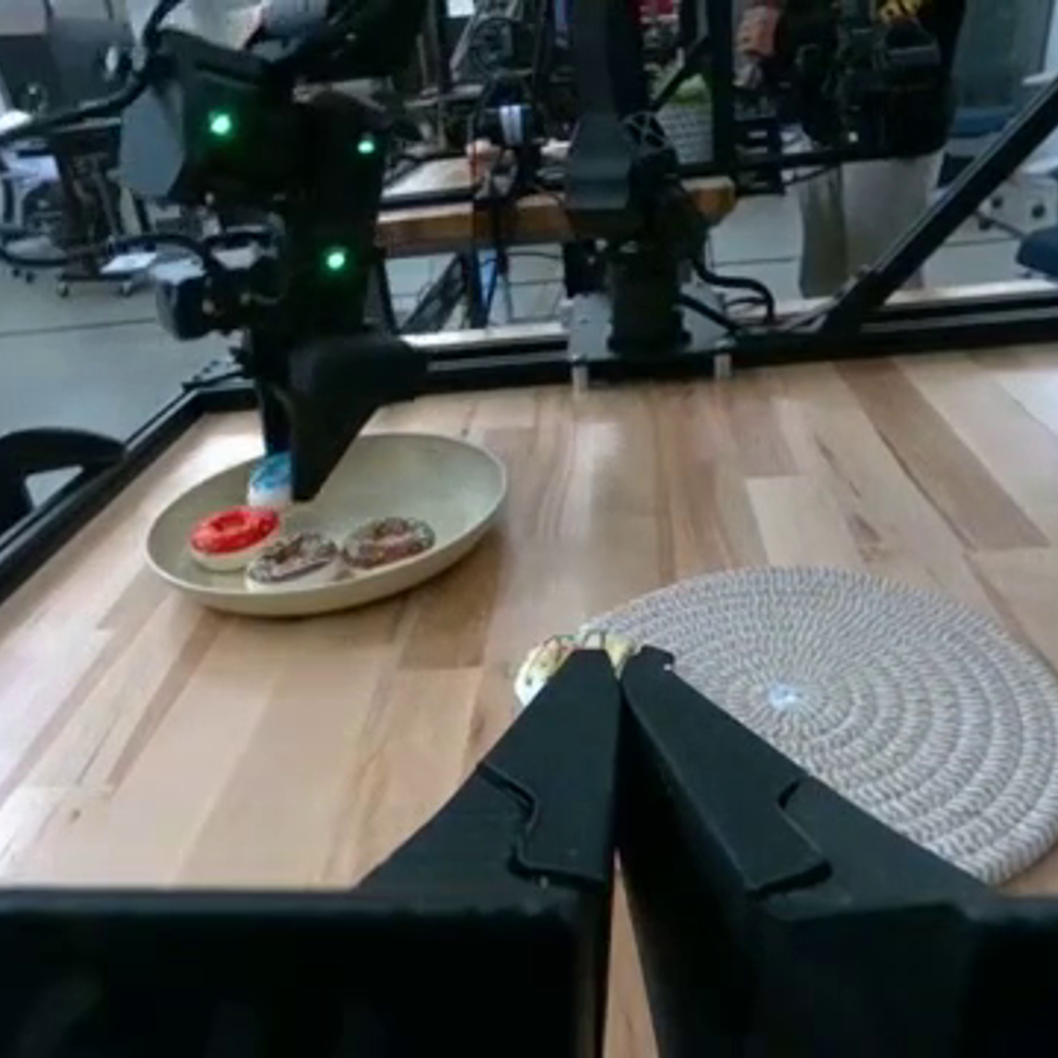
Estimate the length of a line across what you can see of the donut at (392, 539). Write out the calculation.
Physical size ≈ 4.7 cm
Edge pixels: (346, 554), (430, 526)
Size in the image = √((430 − 346)² + (554 − 526)²) = 89 px
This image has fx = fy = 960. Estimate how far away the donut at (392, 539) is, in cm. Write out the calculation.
Depth = focal length × physical size / size in the image = 960 × 4.7 / 89 = 50.7 cm
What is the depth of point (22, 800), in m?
0.376
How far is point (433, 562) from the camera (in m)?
0.478
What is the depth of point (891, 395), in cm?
66.3
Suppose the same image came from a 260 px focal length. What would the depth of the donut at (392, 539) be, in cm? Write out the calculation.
Depth = focal length × physical size / size in the image = 260 × 4.7 / 89 = 13.7 cm
